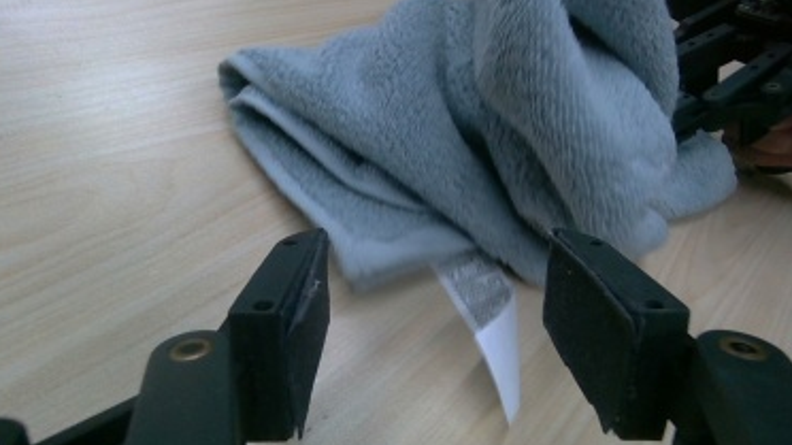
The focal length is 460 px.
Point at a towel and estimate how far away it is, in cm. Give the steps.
Pixel: (458, 133)
Edge pixels: (293, 201), (677, 75)
Span in the image = √((677 − 293)² + (201 − 75)²) = 404 px
True span ≈ 15.1 cm
Depth = focal length × true span / span in the image = 460 × 15.1 / 404 = 17.2 cm
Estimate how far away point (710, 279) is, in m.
0.24
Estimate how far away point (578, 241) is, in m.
0.10
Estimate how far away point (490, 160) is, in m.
0.19
